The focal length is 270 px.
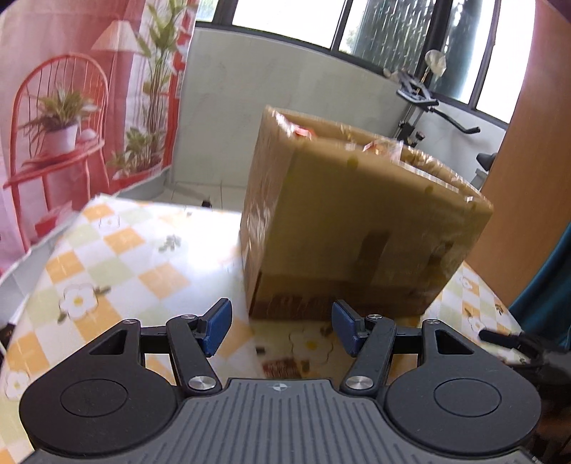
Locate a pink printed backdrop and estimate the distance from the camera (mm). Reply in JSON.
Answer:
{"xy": [71, 118], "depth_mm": 595}

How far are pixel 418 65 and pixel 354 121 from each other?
78.4 centimetres

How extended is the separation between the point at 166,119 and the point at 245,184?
0.740 meters

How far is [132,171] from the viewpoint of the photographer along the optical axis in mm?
1032

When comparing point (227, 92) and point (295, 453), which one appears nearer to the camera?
point (295, 453)

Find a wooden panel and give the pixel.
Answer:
(528, 178)

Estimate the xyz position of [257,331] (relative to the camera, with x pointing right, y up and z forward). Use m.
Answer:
(-0.026, -0.107, 0.302)

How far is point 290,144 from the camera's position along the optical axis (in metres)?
0.201

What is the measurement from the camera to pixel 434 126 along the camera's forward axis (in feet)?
4.522

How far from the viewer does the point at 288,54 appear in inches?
50.33

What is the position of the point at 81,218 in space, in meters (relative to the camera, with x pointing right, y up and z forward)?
(-0.347, 0.038, 0.373)

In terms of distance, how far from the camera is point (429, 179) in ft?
0.745

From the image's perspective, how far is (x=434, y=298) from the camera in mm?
360

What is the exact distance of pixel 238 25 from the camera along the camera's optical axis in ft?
3.944

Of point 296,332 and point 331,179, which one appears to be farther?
point 296,332

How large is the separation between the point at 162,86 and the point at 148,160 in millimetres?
352

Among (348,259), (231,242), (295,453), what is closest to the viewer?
(295,453)

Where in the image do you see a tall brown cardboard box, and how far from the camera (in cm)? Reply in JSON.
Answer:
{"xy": [357, 221], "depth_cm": 24.3}

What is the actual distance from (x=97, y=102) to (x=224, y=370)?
0.944 m

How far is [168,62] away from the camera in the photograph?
0.927 metres

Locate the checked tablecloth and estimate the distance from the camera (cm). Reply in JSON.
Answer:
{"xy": [118, 257], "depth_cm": 33.1}
